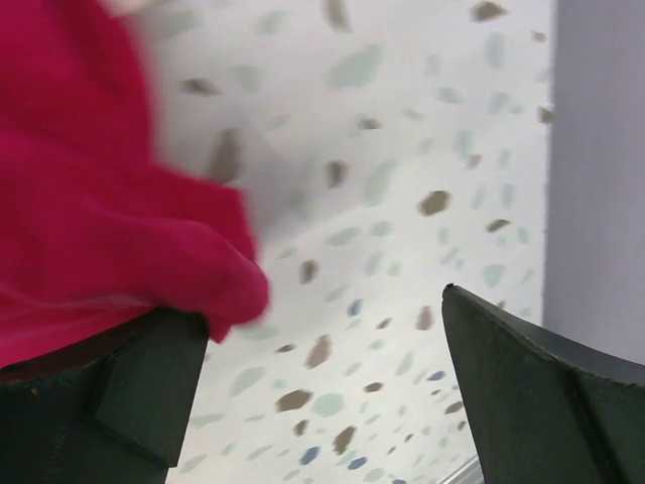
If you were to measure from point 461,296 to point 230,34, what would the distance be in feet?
0.38

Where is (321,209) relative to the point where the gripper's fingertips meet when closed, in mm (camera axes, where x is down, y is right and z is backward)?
(-35, -2, -30)

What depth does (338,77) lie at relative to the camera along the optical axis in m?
0.16

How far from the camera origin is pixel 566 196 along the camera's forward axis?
10.41 inches

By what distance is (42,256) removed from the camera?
0.11m

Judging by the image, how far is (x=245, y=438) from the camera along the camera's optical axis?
0.22 meters

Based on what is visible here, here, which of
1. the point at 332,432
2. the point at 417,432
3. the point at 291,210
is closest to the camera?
the point at 291,210

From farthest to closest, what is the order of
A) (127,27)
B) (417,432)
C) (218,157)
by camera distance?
(417,432) > (218,157) > (127,27)

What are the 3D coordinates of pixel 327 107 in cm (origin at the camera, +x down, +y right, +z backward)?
(-5.6, -0.1, -15.9)

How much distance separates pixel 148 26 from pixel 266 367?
15.7cm

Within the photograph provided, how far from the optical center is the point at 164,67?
0.416 ft

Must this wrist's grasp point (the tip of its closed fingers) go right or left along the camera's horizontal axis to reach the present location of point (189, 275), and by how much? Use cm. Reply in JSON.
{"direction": "left", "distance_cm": 4.0}

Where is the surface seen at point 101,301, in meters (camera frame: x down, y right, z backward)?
(0.017, -0.071, -0.121)

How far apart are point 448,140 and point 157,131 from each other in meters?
0.13

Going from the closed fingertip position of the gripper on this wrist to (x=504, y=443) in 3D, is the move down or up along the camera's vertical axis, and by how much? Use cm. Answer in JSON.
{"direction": "down", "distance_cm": 3.1}

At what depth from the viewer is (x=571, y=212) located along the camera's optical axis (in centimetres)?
27.1

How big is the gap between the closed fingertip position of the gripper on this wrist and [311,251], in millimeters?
41

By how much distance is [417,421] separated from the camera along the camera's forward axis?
305 mm

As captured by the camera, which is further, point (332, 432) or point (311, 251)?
point (332, 432)

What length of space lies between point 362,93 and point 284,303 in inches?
3.99

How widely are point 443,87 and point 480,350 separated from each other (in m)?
0.12

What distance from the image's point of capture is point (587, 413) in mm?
67

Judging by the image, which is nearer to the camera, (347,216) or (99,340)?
(99,340)

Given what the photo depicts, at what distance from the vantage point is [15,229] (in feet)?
0.35

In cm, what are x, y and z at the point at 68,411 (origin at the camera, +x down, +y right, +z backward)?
(2.8, -4.6, -6.8)

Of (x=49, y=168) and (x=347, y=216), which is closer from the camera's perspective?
(x=49, y=168)

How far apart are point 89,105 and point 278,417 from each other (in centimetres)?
18.4
